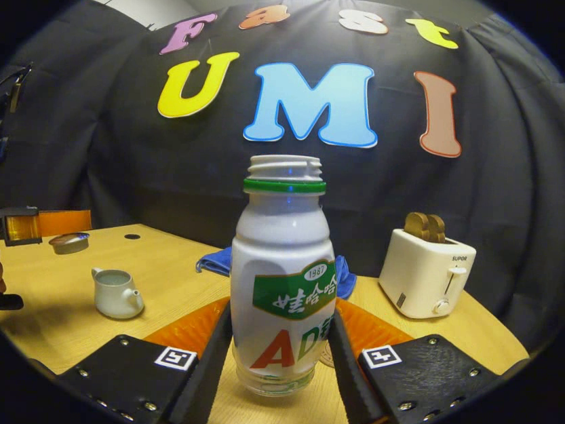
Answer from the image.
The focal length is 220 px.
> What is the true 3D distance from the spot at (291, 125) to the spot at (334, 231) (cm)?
Around 32.6 centimetres.
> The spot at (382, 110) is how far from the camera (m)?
Around 0.461 metres.
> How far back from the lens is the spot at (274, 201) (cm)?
Around 8.8 centimetres.
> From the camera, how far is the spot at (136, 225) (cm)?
Around 71.2 centimetres.
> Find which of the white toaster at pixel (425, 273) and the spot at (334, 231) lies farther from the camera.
The spot at (334, 231).
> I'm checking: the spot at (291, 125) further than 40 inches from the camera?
No.
